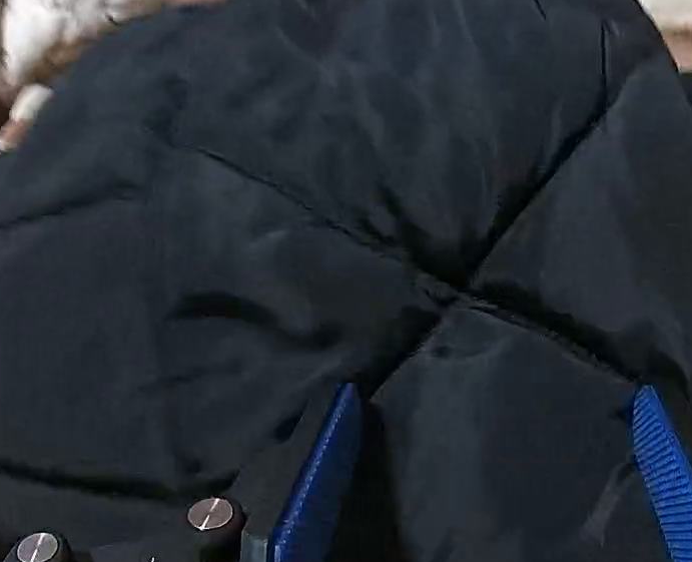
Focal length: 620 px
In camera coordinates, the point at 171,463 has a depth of 134 millimeters.
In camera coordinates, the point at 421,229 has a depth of 126 millimeters.
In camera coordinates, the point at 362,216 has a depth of 133 millimeters.
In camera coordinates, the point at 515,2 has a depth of 138 millimeters.
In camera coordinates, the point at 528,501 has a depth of 96 millimeters.
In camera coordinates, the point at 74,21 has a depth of 550 millimeters.
